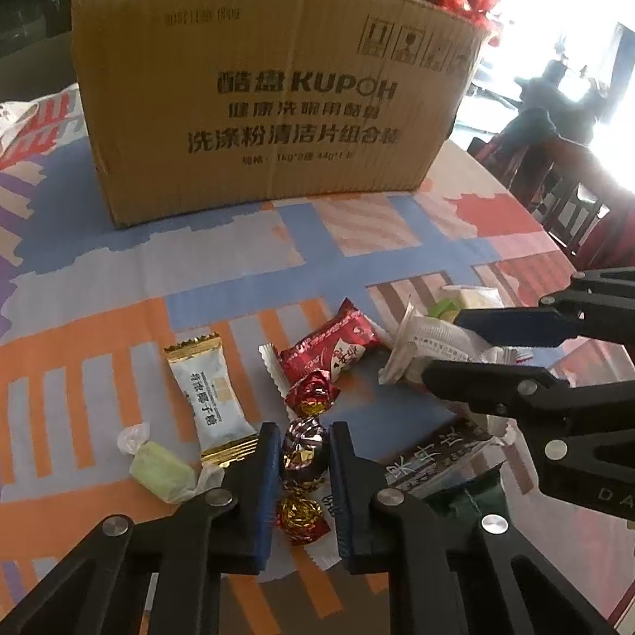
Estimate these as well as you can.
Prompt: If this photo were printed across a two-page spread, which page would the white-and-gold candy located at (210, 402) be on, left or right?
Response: Left

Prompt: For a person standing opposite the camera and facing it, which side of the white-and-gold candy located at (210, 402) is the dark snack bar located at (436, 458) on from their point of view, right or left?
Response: Left

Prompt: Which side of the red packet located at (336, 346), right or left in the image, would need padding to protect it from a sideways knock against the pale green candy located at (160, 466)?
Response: Left

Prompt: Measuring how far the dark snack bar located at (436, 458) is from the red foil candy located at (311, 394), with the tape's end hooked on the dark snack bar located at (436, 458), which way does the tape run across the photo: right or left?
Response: Left

